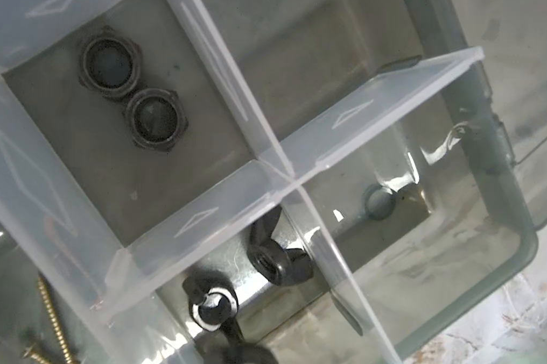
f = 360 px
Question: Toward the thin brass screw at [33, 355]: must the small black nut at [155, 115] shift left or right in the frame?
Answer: left

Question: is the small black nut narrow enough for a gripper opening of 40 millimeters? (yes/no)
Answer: Yes.

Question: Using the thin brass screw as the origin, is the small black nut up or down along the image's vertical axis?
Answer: up

